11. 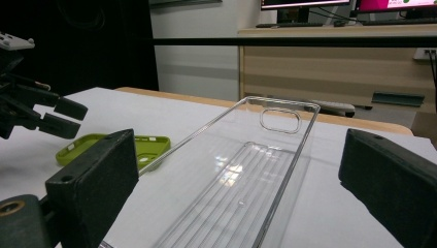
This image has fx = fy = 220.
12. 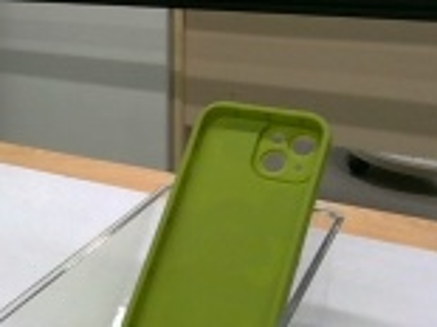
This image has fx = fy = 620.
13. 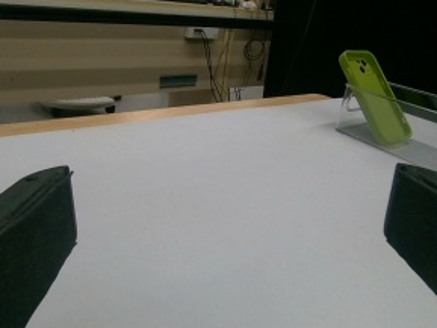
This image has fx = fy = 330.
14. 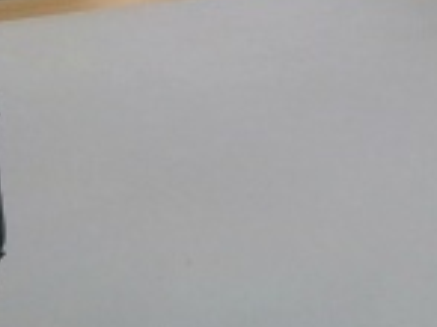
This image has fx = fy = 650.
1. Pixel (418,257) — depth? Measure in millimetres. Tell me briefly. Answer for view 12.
Close to 433 millimeters.
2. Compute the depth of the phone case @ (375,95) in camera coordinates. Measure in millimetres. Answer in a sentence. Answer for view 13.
The phone case @ (375,95) sits about 461 millimeters away.
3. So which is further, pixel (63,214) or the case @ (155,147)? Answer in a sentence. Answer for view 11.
It would be the case @ (155,147).
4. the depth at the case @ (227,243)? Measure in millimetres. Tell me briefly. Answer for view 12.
324 millimeters or so.
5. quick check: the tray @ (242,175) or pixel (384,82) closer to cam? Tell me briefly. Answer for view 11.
The tray @ (242,175), by the look of it.
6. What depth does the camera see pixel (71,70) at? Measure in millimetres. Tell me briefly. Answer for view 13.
Looks like 1338 millimeters.
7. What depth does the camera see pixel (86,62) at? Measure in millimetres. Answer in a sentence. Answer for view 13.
The camera is 1356 millimeters from pixel (86,62).
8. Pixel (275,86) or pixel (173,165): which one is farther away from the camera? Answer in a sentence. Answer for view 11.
It's pixel (275,86).
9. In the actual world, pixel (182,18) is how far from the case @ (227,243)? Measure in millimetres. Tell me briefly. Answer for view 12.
Close to 1309 millimeters.
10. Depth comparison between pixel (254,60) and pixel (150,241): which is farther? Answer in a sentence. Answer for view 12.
It would be pixel (254,60).
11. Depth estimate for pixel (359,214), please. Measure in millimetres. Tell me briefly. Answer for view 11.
Approximately 208 millimeters.
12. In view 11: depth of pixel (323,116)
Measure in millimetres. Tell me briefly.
Maybe 478 millimeters.
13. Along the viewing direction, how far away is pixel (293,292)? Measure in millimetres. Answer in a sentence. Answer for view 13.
I'd estimate 222 millimeters.
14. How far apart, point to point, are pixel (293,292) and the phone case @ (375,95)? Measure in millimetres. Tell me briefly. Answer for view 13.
Estimated: 341 millimeters.
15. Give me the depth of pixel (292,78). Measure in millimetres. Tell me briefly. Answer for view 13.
Maybe 1519 millimeters.
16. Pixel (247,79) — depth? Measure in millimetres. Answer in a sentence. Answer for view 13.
The camera is 1831 millimeters from pixel (247,79).
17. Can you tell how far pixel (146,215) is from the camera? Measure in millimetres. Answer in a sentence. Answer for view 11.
I'd estimate 180 millimeters.
